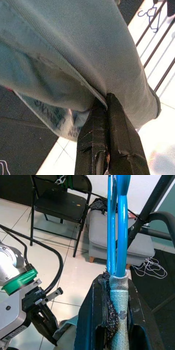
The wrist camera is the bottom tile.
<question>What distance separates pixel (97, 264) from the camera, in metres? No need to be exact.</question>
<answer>1.33 metres</answer>
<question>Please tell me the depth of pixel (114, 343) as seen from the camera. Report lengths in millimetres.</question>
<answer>65 millimetres</answer>
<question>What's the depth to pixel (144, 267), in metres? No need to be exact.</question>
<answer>1.38 metres</answer>
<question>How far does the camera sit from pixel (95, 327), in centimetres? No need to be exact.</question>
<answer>6 centimetres</answer>
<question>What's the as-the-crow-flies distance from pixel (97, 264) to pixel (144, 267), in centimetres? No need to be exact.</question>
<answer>46 centimetres</answer>
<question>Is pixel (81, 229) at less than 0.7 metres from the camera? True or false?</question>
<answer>false</answer>
